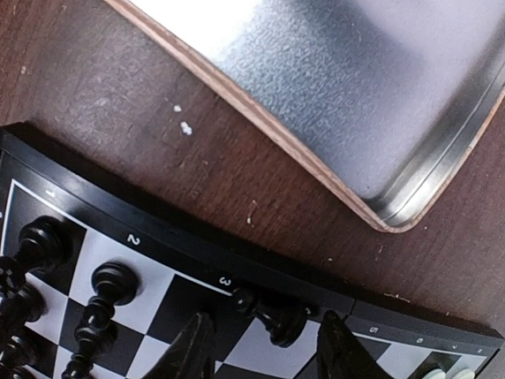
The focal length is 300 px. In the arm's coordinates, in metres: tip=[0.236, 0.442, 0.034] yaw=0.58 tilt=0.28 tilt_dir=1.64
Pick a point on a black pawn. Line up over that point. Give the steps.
Black pawn: pixel (284, 317)
Where the gripper would land: (265, 325)
Offset right in the picture ≈ 0.006 m
Offset up in the picture ≈ 0.007 m
Picture right, in the arm's axes = (cos(yaw), sin(yaw)) = (cos(0.58), sin(0.58)) = (0.836, 0.548)
Picture up, in the arm's axes = (-sin(yaw), cos(yaw)) = (-0.548, 0.836)
Move = offset right · picture right + offset up · picture up = 0.006 · (0.836, 0.548) + 0.007 · (-0.548, 0.836) = (0.001, 0.009) m
New position = tip + move = (0.236, 0.442) + (0.001, 0.009) = (0.237, 0.451) m
Distance to move = √(0.001² + 0.009²) = 0.009 m
Lined up before the move (within 0.02 m)? 0.009 < 0.02, so yes
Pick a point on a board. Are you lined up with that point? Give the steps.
Board: pixel (188, 270)
Where the gripper would land: (265, 325)
Offset right in the picture ≈ -0.023 m
Offset up in the picture ≈ 0.023 m
Picture right, in the arm's axes = (cos(yaw), sin(yaw)) = (cos(0.58), sin(0.58)) = (0.836, 0.548)
Picture up, in the arm's axes = (-sin(yaw), cos(yaw)) = (-0.548, 0.836)
Move = offset right · picture right + offset up · picture up = -0.023 · (0.836, 0.548) + 0.023 · (-0.548, 0.836) = (-0.032, 0.007) m
New position = tip + move = (0.236, 0.442) + (-0.032, 0.007) = (0.204, 0.449) m
Distance to move = √((-0.032)² + 0.007²) = 0.033 m
Lined up (within 0.02 m)? 0.033 ≥ 0.02, so no
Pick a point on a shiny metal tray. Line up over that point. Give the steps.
Shiny metal tray: pixel (373, 63)
Where the gripper would land: (265, 325)
Offset right in the picture ≈ 0.042 m
Offset up in the picture ≈ 0.087 m
Picture right, in the arm's axes = (cos(yaw), sin(yaw)) = (cos(0.58), sin(0.58)) = (0.836, 0.548)
Picture up, in the arm's axes = (-sin(yaw), cos(yaw)) = (-0.548, 0.836)
Move = offset right · picture right + offset up · picture up = 0.042 · (0.836, 0.548) + 0.087 · (-0.548, 0.836) = (-0.013, 0.096) m
New position = tip + move = (0.236, 0.442) + (-0.013, 0.096) = (0.223, 0.538) m
Distance to move = √((-0.013)² + 0.096²) = 0.097 m
Lined up before the move (within 0.02 m)? 0.097 ≥ 0.02, so no
